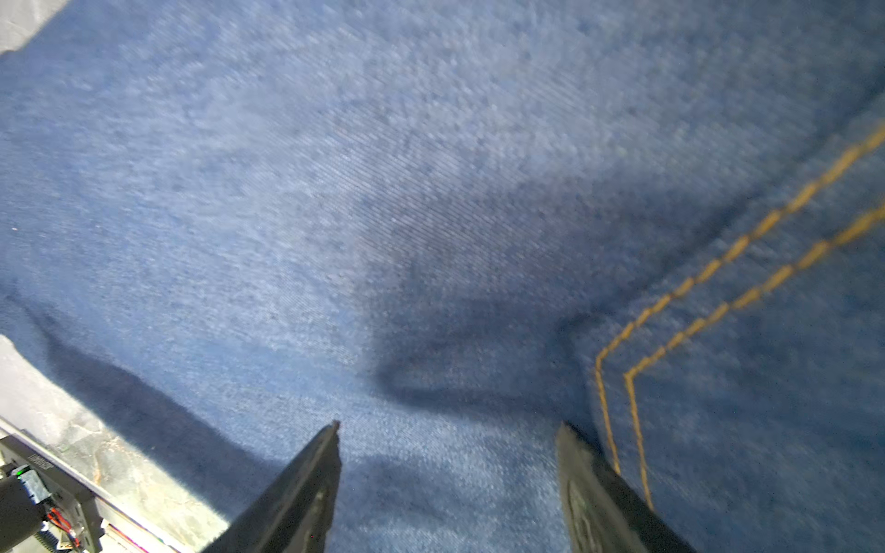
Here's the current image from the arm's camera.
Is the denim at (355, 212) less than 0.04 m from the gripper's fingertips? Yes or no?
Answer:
No
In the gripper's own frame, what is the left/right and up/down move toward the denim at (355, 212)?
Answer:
Left 0.023 m, up 0.062 m
